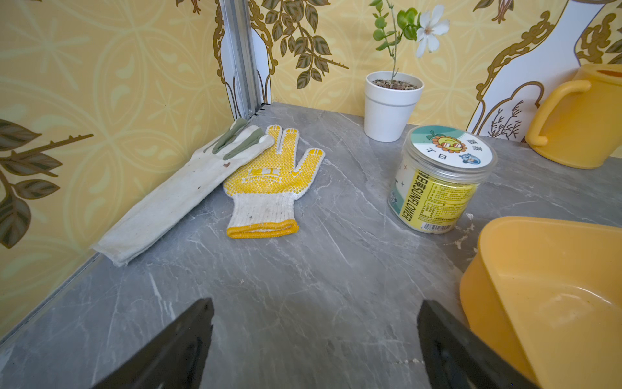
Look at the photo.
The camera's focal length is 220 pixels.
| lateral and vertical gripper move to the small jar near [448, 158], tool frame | 5 inches to the right; 1 inch up |
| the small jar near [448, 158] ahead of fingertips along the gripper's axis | 5 inches |
